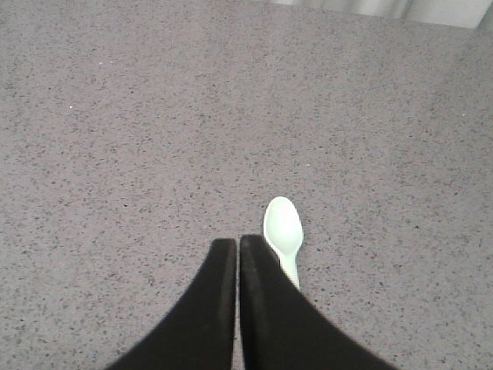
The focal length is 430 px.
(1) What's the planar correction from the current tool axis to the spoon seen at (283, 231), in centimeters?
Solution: Right 4.2 centimeters; down 11.3 centimeters.
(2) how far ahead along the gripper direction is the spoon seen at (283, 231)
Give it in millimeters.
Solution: 200 millimeters.
